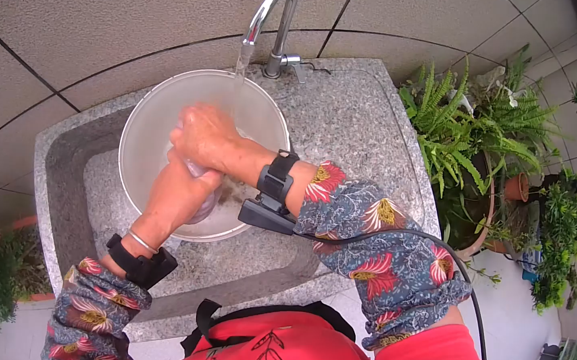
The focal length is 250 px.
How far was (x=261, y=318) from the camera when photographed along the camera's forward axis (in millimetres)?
329

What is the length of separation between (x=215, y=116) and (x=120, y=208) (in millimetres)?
505

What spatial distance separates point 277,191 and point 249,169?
1.59 inches

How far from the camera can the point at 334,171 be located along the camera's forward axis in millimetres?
258

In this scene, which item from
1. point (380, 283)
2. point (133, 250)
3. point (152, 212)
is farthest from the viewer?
point (152, 212)

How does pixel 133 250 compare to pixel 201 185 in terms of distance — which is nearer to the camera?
pixel 133 250

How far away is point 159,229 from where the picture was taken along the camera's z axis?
25.5cm

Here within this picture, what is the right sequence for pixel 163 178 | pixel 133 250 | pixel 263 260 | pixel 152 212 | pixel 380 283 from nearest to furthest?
pixel 380 283 < pixel 133 250 < pixel 152 212 < pixel 163 178 < pixel 263 260

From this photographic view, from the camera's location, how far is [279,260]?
66.0 centimetres

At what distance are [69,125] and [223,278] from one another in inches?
22.42

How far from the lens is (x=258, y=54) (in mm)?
515

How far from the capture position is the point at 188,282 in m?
0.597

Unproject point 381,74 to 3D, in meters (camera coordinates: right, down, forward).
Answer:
(0.267, -0.297, 0.622)

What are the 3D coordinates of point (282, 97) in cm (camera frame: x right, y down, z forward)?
(-1.1, -18.5, 53.6)

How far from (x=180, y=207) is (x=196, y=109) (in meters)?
0.126

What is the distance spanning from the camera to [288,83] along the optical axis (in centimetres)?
54.4

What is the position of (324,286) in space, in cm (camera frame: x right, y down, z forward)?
(7.8, 21.8, 47.6)

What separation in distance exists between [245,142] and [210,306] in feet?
0.836

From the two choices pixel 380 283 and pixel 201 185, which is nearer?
pixel 380 283

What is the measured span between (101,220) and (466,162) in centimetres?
105.3

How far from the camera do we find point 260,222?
0.295 meters

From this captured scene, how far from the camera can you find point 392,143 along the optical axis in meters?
0.590

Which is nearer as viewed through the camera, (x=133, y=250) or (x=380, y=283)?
(x=380, y=283)
